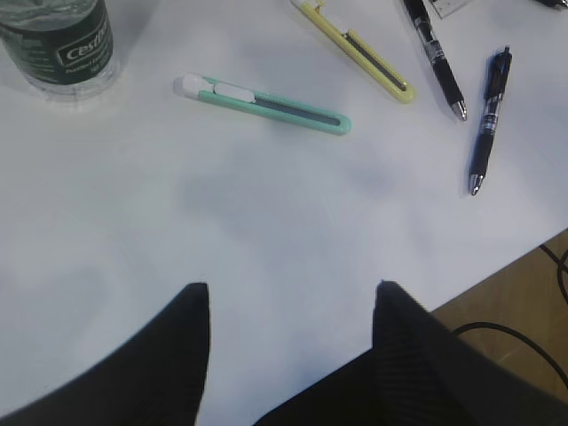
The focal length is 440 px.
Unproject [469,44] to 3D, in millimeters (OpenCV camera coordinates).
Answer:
(163, -136, 390)

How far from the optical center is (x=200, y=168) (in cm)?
30.4

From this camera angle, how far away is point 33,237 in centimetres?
26.8

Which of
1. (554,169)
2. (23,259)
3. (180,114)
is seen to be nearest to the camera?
(23,259)

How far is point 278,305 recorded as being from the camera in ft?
0.96

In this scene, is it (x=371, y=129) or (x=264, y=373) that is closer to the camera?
(x=264, y=373)

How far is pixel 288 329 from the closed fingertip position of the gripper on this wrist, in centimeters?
18.0

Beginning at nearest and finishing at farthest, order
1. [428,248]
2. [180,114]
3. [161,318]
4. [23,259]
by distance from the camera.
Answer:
[161,318] < [23,259] < [180,114] < [428,248]

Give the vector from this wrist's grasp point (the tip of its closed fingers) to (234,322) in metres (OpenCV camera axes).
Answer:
(-0.035, 0.049, 0.164)

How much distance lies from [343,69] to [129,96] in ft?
0.54

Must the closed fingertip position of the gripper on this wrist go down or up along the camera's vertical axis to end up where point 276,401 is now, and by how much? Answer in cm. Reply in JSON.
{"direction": "down", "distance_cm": 9.7}

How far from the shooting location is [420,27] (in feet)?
1.23

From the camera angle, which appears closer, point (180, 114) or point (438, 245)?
point (180, 114)

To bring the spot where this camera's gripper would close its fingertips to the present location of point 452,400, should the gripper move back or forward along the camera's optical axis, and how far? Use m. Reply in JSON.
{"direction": "back", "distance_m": 0.051}

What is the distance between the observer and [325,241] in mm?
313

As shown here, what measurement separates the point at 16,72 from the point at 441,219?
0.32m

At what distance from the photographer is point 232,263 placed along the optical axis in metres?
0.29

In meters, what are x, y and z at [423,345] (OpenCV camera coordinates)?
(0.027, 0.029, 0.085)

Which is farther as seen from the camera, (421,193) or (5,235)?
(421,193)

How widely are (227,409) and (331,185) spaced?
0.17 m

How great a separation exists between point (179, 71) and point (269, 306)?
17.9 cm

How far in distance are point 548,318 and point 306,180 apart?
3.684 ft

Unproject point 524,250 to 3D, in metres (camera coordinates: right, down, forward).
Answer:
(0.191, 0.042, 0.352)

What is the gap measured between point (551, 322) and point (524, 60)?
3.289ft

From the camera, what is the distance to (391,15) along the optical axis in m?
0.38

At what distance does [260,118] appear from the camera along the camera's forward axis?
1.063 ft

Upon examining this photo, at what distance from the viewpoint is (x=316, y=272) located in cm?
30.5
